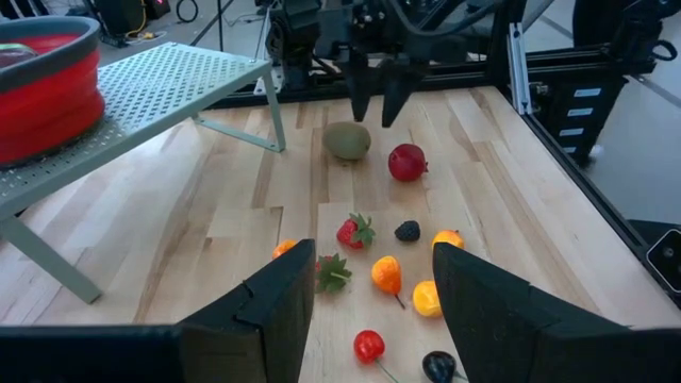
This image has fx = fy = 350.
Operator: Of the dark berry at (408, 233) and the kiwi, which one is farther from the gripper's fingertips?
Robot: The kiwi
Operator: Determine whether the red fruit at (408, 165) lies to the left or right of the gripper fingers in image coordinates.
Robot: Right
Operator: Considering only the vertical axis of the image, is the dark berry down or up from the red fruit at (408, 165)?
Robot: Down
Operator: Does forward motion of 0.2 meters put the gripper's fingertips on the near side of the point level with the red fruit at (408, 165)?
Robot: Yes
